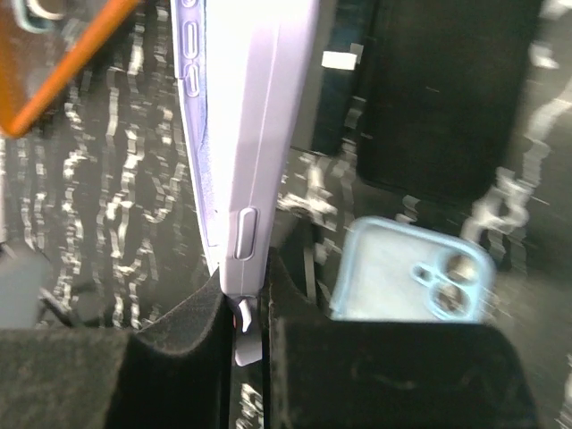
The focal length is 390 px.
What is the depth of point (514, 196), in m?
0.182
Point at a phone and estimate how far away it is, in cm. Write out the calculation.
Position in the image: (417, 274)
Opposite edges: (340, 268), (494, 272)
Apparent size = √((494 − 340)² + (272 − 268)²) = 154 px
Actual size ≈ 8.4 cm
Distance from the camera = focal length × actual size / apparent size = 390 × 8.4 / 154 = 21.3 cm
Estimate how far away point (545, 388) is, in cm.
18.5
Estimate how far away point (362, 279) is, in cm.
23.4
